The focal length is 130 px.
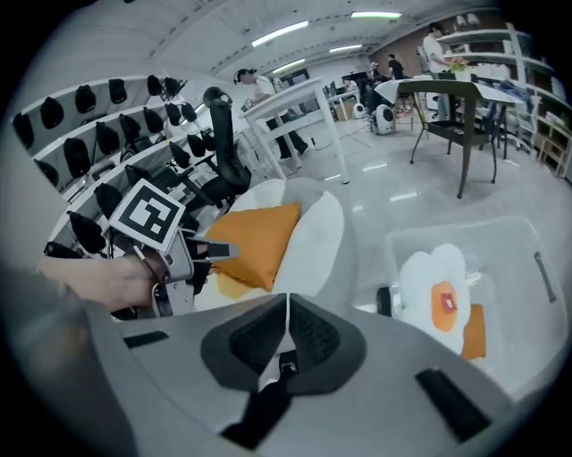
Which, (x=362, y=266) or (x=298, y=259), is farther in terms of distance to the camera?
(x=362, y=266)

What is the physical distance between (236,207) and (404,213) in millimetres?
1081

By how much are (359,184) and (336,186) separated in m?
0.192

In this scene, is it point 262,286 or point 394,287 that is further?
point 262,286

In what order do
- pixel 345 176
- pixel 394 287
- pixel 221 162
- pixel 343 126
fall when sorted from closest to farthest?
pixel 394 287 < pixel 221 162 < pixel 345 176 < pixel 343 126

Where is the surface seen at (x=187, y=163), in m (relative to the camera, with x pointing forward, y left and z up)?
(0.998, 0.929, 0.588)

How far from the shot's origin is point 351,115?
10.084 feet

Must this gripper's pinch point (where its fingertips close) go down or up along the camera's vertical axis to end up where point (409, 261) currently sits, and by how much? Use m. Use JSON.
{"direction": "down", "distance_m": 0.038}

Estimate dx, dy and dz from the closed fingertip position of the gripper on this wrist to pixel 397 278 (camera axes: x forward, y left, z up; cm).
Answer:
(13.7, -24.8, -6.1)

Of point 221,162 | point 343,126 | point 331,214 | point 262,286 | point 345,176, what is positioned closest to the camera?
point 262,286

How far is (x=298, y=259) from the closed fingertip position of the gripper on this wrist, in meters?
0.334

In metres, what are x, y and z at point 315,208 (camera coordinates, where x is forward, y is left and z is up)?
(0.559, -0.110, 0.082)

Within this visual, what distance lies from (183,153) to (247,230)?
104.9cm

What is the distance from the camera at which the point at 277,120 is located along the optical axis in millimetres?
1318

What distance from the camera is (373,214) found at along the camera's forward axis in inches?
28.97

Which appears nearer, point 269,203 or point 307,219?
point 307,219

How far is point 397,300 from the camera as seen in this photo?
0.217 m

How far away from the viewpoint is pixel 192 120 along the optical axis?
1088 mm

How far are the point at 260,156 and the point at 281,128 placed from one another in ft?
4.562

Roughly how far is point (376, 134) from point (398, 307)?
94.18 inches

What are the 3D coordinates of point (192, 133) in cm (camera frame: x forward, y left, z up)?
(107.7, 101.9, 100.3)

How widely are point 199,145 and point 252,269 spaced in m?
1.423

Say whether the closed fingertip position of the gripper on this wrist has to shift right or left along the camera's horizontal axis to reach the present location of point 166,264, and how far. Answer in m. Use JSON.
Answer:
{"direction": "left", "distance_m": 0.118}

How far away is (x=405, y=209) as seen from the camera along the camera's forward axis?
25.60 inches

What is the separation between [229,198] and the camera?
4.034 feet

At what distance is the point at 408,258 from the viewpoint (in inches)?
11.62

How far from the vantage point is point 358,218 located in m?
0.768
